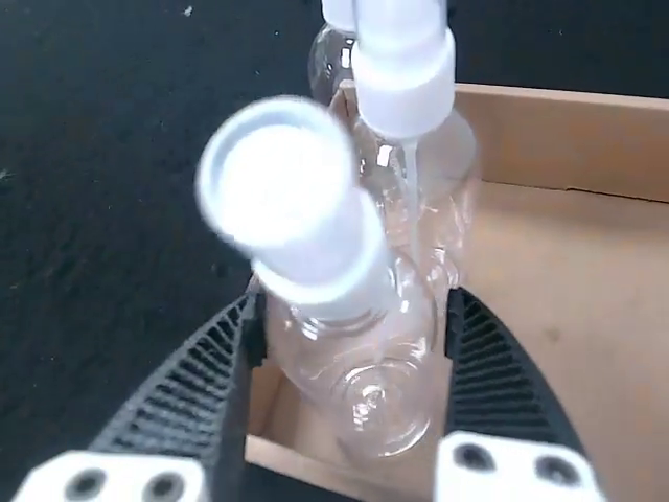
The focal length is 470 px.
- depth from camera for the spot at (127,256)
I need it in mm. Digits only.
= 250
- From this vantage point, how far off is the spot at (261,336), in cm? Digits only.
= 12.4
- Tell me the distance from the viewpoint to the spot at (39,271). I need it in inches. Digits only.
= 10.2
